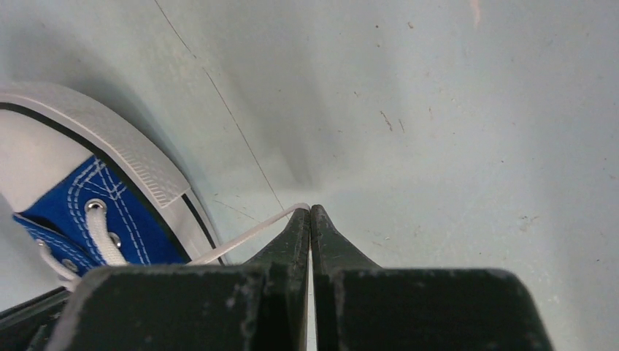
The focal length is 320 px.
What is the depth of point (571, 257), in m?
0.138
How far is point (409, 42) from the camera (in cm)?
12.5
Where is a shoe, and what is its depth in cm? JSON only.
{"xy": [101, 199], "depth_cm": 15.1}
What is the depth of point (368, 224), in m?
0.159
